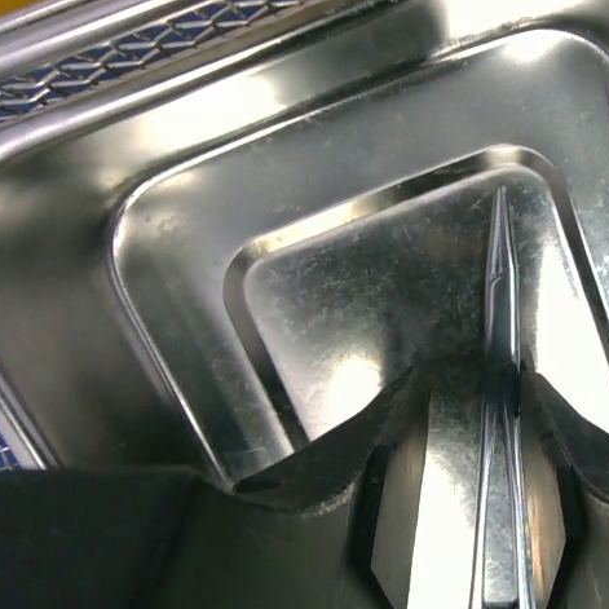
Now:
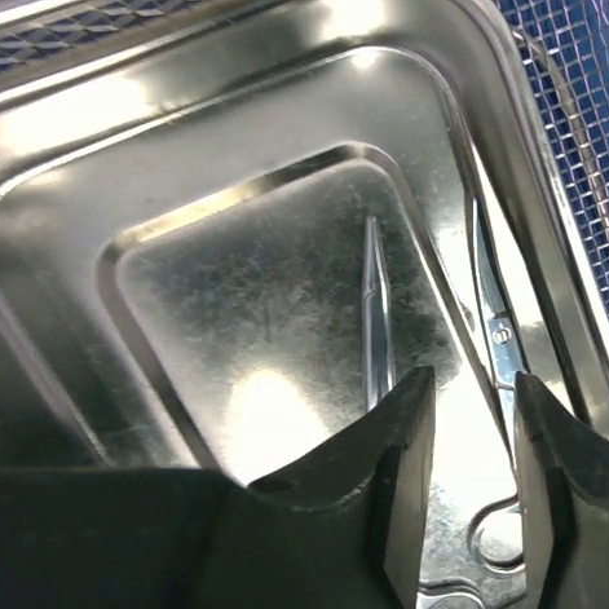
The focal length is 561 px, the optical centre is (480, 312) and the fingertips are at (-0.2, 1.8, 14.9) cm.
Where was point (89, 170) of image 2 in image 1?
[222, 172]
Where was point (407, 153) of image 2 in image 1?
[572, 158]
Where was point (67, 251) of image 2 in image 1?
[198, 258]
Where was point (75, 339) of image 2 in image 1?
[200, 353]
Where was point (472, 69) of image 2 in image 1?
out of view
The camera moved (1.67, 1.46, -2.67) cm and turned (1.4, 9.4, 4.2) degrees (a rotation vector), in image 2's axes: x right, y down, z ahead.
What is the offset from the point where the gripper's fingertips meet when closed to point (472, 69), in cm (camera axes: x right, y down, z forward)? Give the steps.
Match in image 1: out of view, so can't triangulate
Estimated depth ≈ 15.4 cm
Right of the camera = (x - centre x) * depth / focal length = (472 - 480) * 15.4 / 561 = -0.2 cm
Down from the camera = (y - centre y) * depth / focal length = (69 - 312) * 15.4 / 561 = -6.7 cm
Offset = (right, down, depth) - fingertips = (-0.2, -6.7, 15.4) - (-0.2, 1.8, 14.9) = (0.0, -8.5, 0.5) cm
Between the fingers? no
